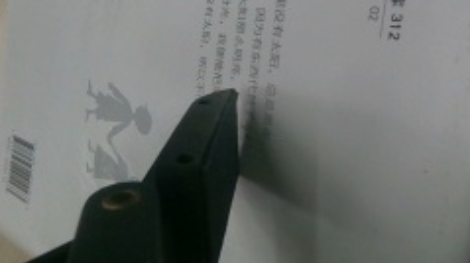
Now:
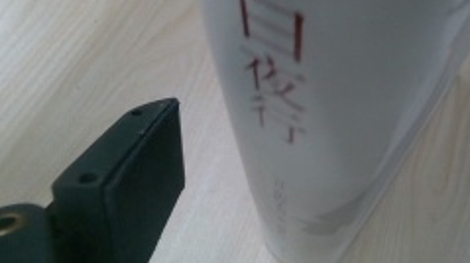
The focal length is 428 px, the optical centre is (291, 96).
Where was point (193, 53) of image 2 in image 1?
hidden
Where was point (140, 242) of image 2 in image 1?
on the gripper
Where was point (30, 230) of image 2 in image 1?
on the gripper
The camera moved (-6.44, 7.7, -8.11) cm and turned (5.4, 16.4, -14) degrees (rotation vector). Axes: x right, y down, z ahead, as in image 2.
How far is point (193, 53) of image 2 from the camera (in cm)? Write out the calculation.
Same point in image 1: hidden, so can't triangulate
Estimated depth ≈ 26.0 cm
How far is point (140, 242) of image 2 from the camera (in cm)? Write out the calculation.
Same point in image 1: it moves with the camera, so can't triangulate
Estimated depth ≈ 7.8 cm
